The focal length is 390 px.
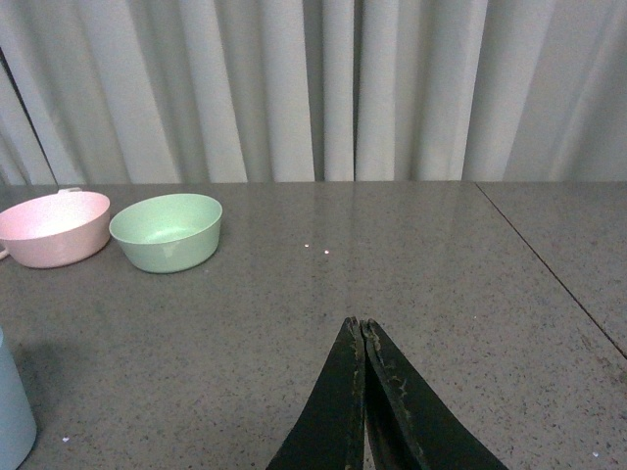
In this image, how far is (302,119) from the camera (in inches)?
22.89

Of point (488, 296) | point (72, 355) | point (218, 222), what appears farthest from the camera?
point (218, 222)

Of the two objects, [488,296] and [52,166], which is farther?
[52,166]

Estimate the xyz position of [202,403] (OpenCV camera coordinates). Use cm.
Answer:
(-7.8, 11.5, 27.2)

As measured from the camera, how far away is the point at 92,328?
340mm

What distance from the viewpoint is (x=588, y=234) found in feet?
1.54

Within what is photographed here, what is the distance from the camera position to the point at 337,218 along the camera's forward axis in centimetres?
51.5

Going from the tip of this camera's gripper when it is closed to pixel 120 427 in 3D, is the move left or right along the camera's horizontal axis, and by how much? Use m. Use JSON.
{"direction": "left", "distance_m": 0.138}

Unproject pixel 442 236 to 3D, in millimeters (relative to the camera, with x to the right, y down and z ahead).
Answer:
(155, -4, 471)

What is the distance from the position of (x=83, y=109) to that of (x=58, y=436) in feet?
1.70

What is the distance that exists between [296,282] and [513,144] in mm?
442

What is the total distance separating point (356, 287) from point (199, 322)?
0.15 m

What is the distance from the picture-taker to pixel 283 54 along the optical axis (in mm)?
528

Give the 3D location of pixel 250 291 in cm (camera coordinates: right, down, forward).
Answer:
(-6.2, 5.1, 38.2)

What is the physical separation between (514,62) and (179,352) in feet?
1.82

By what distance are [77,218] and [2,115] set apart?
25.6 cm

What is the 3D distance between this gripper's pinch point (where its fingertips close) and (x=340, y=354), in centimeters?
1.9

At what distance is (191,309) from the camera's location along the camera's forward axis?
0.36 meters

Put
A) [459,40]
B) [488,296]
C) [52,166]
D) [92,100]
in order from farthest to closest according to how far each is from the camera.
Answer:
1. [52,166]
2. [92,100]
3. [459,40]
4. [488,296]

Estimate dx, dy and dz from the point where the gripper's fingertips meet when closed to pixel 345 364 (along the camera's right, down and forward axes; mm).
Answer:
(-2, 3, -22)

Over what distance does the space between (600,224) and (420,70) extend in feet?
1.04

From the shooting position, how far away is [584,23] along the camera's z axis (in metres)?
0.52

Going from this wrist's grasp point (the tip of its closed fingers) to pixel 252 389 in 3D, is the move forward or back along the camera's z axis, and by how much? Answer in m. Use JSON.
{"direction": "forward", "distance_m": 0.182}

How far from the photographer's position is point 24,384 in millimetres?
290

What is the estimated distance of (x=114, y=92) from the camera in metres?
0.56

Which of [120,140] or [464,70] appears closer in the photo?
[464,70]

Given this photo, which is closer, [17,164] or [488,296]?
[488,296]
